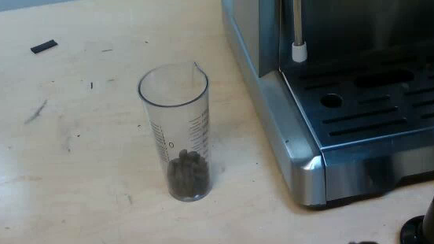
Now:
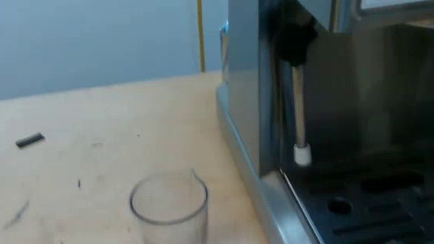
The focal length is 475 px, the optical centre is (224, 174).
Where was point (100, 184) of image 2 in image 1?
[111, 86]
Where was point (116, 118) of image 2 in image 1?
[125, 25]
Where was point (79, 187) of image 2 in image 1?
[91, 89]
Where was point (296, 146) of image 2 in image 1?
[294, 44]
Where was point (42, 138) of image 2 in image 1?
[56, 44]
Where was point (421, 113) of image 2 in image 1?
[415, 13]
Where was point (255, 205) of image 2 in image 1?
[255, 103]
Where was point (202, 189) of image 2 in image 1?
[203, 78]
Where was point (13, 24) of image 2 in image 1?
out of view
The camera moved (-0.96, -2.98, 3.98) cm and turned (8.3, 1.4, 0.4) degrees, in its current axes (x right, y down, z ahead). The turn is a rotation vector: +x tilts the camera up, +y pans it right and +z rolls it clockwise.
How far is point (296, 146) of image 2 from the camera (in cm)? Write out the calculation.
In image 1: (294, 44)
Lens distortion: small
With the camera's turn undone = (294, 44) rotated by (-8.3, -1.4, -0.4) degrees = (280, 115)
Disparity in y = 115 - 146 = -31 px
Pixels from centre = 115 - 174 = -59 px
Depth = (focal length × move down - pixels from centre × move ahead) / disparity = (475 × (-2.98) - (-59) × 3.98) / (-31) = (-1415.5 - (-234.82)) / (-31) = -1180.68 / (-31) = 38.1 cm
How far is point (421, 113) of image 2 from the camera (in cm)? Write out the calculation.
In image 1: (415, 13)
Lens distortion: small
With the camera's turn undone = (415, 13) rotated by (-8.3, -1.4, -0.4) degrees = (394, 87)
Disparity in x = 394 - 421 = -27 px
Pixels from centre = 394 - 224 = 170 px
Depth = (focal length × move right - pixels from centre × move ahead) / disparity = (475 × (-0.96) - 170 × 3.98) / (-27) = (-456 - 676.6) / (-27) = -1132.6 / (-27) = 41.9 cm
